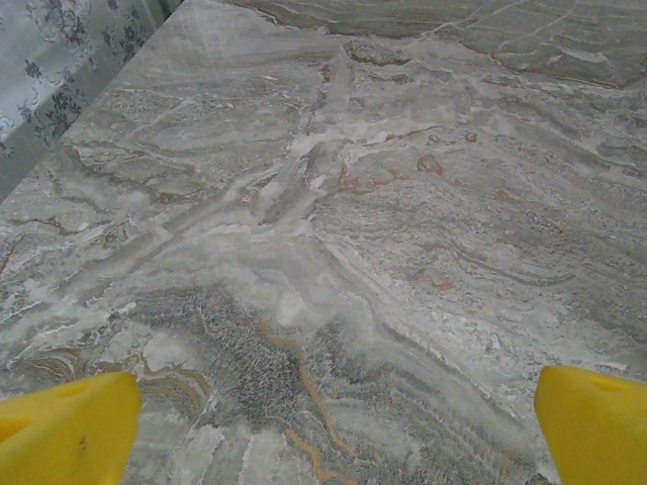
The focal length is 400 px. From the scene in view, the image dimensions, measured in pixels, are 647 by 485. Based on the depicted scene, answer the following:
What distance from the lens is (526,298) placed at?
16.3 cm

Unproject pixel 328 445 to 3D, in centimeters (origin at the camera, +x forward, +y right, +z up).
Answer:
(13.6, 0.0, -7.0)

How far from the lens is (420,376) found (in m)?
0.148

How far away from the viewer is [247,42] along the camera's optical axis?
0.316 meters

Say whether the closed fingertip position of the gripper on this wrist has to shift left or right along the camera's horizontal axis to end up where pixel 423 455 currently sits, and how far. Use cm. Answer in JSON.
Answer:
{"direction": "right", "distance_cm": 3.0}

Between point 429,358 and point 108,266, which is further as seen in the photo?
point 108,266

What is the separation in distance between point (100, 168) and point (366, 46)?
0.204 meters

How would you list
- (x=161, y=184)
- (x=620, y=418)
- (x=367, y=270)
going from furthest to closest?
1. (x=161, y=184)
2. (x=367, y=270)
3. (x=620, y=418)

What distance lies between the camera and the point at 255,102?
0.864ft

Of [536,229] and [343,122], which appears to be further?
[343,122]

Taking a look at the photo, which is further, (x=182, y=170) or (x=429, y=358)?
(x=182, y=170)

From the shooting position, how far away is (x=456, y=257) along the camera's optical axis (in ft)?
0.584

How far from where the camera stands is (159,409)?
0.148m

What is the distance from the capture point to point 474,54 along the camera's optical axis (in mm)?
279

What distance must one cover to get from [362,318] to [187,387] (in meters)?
0.073

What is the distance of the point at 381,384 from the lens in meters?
0.147

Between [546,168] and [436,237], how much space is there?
77 mm

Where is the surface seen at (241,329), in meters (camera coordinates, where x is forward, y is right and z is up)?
(0.165, -0.036, -0.036)

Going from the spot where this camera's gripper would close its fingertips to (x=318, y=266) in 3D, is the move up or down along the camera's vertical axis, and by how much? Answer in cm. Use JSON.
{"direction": "up", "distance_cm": 2.5}

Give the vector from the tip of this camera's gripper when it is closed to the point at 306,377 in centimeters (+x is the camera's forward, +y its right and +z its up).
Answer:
(5.8, -1.0, -1.6)

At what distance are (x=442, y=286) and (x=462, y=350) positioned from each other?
29 millimetres

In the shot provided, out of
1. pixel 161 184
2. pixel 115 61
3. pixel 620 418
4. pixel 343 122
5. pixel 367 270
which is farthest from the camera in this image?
pixel 115 61

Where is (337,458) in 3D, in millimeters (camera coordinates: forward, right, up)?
(133, 3, -73)

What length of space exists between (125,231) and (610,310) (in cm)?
22.4

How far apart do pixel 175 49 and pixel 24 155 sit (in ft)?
0.464

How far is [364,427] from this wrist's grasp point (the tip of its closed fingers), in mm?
56

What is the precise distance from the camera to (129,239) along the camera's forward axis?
19.9 cm
